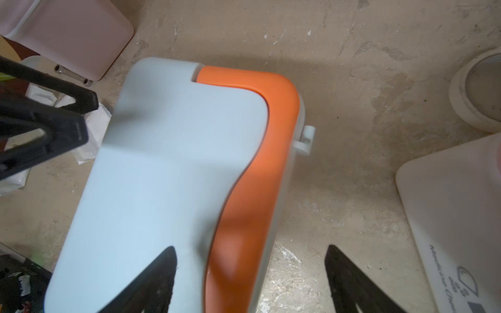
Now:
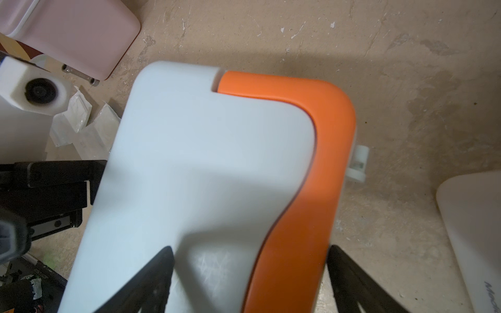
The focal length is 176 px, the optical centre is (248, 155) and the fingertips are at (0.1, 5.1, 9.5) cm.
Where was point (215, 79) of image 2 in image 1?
[195, 71]
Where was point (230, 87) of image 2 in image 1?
[206, 78]
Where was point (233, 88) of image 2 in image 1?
[209, 79]
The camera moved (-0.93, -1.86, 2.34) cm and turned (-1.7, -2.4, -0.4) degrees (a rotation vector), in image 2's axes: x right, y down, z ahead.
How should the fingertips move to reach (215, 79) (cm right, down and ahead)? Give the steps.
In image 1: (195, 71)
Lens distortion: small, but non-square pixels can throw off triangulation
Estimated depth ≈ 10.8 cm
Right of the camera ≈ -2.0 cm
Down from the camera ≈ -4.4 cm
From the fingertips = (right, down, depth) - fingertips = (-2.0, -4.4, 10.8) - (0.1, 5.1, 9.5) = (-2.1, -9.5, 1.3) cm
Between the fingers? no
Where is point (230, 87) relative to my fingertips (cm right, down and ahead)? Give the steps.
In image 1: (206, 78)
Lens distortion: small, but non-square pixels can throw off triangulation
Estimated depth ≈ 10.3 cm
Right of the camera ≈ -1.1 cm
Down from the camera ≈ -3.7 cm
From the fingertips = (right, down, depth) - fingertips = (-1.1, -3.7, 10.3) - (0.1, 5.1, 9.5) = (-1.2, -8.8, 0.8) cm
Between the fingers? no
